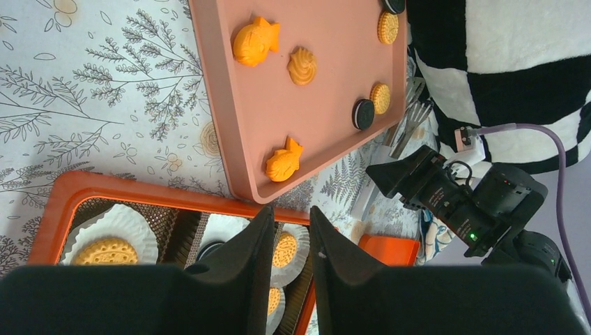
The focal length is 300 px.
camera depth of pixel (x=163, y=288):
34 mm.
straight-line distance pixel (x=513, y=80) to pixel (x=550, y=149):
245 mm.
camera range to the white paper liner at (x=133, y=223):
264 mm.
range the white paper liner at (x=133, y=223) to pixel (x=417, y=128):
597 mm.
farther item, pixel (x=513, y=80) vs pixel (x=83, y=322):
Pixel (x=513, y=80).
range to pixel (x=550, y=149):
587 mm.
